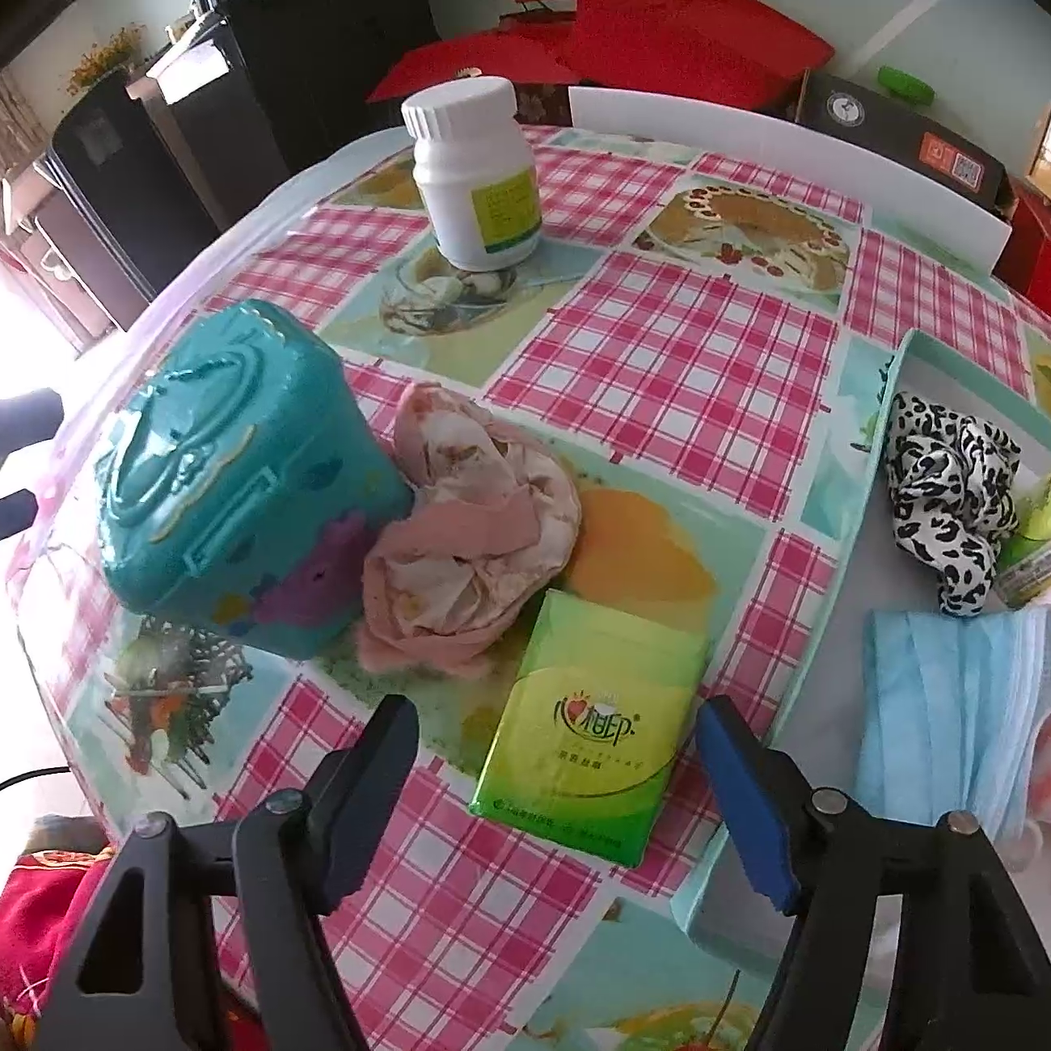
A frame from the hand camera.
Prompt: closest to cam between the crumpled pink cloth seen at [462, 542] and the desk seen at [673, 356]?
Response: The crumpled pink cloth

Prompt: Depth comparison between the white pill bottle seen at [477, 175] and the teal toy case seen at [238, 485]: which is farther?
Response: The white pill bottle

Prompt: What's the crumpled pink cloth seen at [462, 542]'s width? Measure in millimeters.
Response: ~51 millimeters

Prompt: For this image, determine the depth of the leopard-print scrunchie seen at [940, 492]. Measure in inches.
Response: ~4.4 inches

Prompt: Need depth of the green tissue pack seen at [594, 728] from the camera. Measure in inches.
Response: ~4.4 inches

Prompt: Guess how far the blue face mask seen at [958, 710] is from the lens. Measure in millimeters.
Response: ~93 millimeters

